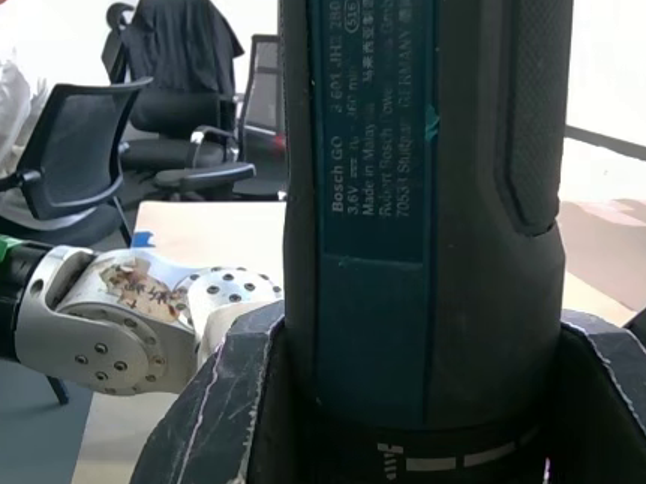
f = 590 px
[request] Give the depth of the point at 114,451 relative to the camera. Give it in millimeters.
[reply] About 298 millimeters
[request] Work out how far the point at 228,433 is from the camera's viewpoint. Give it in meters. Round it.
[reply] About 0.06 meters
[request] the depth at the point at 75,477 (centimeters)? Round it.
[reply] About 28 centimeters
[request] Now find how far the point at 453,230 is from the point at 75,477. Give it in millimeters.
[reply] About 279 millimeters
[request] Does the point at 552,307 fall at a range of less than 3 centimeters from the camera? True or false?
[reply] False
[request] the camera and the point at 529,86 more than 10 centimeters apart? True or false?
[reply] False
